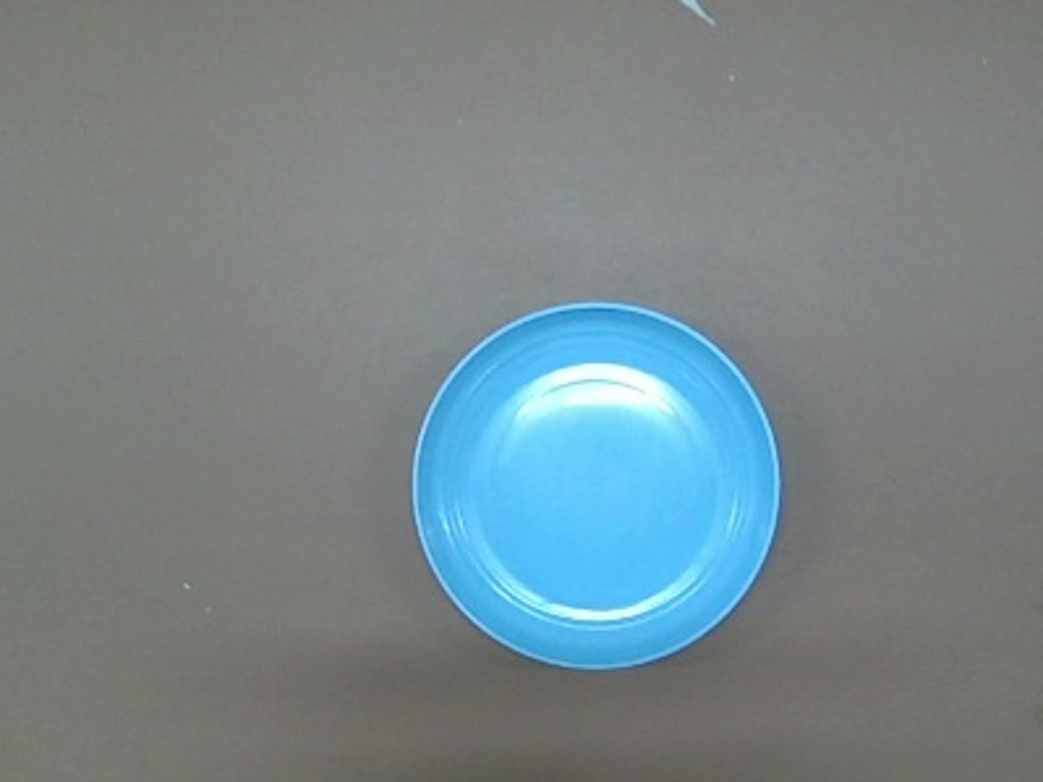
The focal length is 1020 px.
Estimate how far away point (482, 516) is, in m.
0.563
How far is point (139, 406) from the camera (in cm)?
57.1
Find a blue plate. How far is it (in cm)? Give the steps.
Location: (597, 466)
Opposite edges: (596, 304), (596, 668)
Span in pixels = 668 - 304 = 364 px
True span ≈ 19.7 cm
Distance = focal length · true span / span in pixels = 1020 · 19.7 / 364 = 55.2 cm
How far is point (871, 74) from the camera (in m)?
0.545
